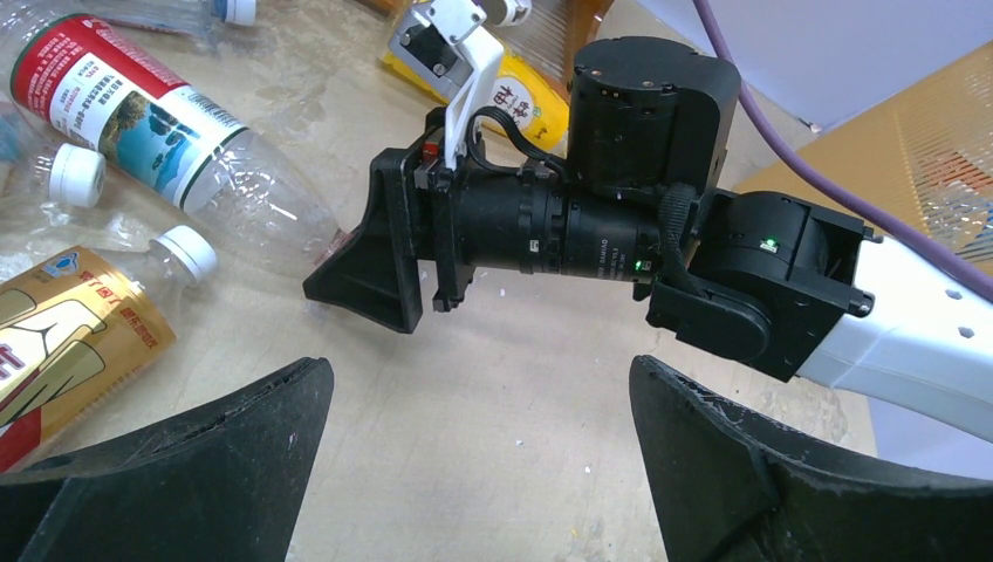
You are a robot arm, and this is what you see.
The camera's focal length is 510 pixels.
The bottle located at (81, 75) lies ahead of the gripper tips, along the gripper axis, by 16.4 cm.
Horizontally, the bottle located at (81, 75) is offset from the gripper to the left.
